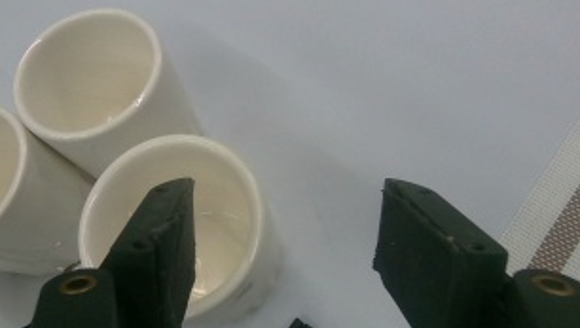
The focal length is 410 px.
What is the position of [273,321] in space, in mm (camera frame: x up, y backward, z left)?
(-70, -182, 7)

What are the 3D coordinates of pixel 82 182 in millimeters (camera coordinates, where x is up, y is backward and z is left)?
(-9, -183, 97)

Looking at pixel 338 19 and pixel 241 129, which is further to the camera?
pixel 338 19

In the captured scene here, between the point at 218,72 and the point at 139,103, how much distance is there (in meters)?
0.092

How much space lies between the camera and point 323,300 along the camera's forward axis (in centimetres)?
18.4

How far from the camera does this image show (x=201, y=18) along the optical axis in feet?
0.826

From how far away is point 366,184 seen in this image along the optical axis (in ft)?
0.668

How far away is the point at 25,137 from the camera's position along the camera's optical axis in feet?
0.486

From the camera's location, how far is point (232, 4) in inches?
10.01

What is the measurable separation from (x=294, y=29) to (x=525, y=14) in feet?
0.403

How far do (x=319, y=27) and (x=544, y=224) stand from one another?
15.1 cm

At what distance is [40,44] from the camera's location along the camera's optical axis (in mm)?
165

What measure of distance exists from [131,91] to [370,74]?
12.4 cm

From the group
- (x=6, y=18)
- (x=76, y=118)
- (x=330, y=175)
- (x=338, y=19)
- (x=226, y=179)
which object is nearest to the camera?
(x=226, y=179)

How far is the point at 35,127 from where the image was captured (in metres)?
0.148

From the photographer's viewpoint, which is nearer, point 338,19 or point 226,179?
point 226,179

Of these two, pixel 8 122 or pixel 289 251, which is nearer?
pixel 8 122

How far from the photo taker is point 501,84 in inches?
8.65

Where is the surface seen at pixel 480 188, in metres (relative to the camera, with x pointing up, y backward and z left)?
(-0.012, -0.200, -0.087)

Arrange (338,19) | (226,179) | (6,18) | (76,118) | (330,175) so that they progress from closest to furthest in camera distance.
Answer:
(226,179) < (76,118) < (330,175) < (338,19) < (6,18)

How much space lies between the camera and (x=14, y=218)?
143 millimetres

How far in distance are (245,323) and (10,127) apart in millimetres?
128

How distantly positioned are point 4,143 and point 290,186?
13.2 centimetres
